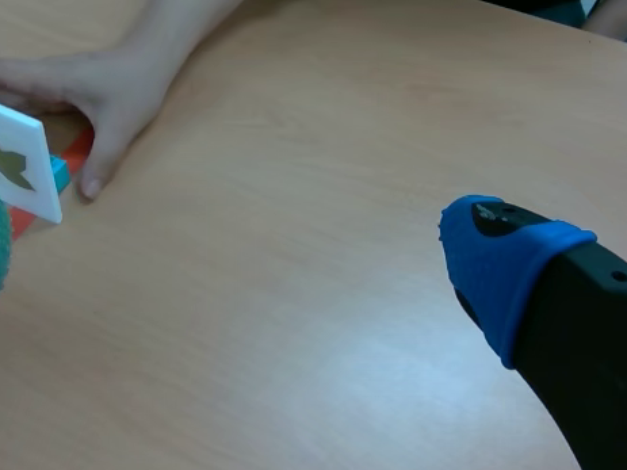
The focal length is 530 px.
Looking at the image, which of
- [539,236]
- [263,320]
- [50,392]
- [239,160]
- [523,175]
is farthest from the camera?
[523,175]

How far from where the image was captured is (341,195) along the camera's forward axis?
1.333 feet

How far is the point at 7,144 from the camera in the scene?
1.004 feet

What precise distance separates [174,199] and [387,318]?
0.172 metres

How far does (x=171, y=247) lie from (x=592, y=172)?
0.354 m

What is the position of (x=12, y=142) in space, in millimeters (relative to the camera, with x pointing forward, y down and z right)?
(303, -55, -181)

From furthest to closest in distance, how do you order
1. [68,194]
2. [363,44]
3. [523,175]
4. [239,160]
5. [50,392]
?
[363,44], [523,175], [239,160], [68,194], [50,392]

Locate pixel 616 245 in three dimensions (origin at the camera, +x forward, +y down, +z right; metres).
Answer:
(0.419, 0.008, 0.230)

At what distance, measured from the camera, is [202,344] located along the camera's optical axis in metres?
0.325

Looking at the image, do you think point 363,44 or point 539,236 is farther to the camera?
point 363,44

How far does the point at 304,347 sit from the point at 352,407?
4.5 cm

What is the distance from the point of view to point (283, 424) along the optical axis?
0.307 meters

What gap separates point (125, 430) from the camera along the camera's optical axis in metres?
0.291

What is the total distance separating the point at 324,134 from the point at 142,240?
174 mm

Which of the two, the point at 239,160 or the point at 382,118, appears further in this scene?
the point at 382,118

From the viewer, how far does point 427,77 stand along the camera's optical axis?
502mm

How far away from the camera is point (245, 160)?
1.352 feet

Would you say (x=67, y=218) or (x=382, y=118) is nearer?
(x=67, y=218)

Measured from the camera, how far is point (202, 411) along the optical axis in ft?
0.996

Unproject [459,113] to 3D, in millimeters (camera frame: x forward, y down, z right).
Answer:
(480, -110, 131)

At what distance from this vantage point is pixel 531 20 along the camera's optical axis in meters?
0.586

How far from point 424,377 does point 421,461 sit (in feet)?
0.160

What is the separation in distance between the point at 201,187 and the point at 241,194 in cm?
3.1
